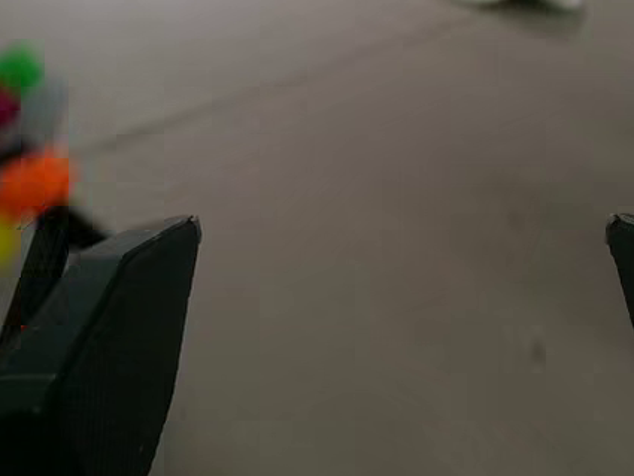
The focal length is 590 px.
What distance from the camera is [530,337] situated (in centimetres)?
20.8

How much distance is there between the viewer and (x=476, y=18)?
1.619ft

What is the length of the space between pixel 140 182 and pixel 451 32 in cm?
31.1

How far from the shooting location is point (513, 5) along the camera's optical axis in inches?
21.04

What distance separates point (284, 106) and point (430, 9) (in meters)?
0.24

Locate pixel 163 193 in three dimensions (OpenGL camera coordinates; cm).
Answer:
(-6.5, 1.9, -25.2)

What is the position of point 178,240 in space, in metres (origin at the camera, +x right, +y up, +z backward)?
(-0.022, 0.000, -0.094)

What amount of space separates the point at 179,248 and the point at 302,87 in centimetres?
27.4

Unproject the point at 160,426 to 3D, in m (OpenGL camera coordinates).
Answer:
(-0.022, -0.026, -0.084)

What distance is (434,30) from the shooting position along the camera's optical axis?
45.7 centimetres

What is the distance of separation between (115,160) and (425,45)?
0.860ft

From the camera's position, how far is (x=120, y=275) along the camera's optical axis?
0.238 feet

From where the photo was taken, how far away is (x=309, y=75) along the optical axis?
36.6cm

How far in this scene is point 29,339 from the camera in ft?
0.21

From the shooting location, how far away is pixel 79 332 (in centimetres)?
6.4

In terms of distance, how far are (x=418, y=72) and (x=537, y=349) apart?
240 mm

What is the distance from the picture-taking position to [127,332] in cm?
7.2
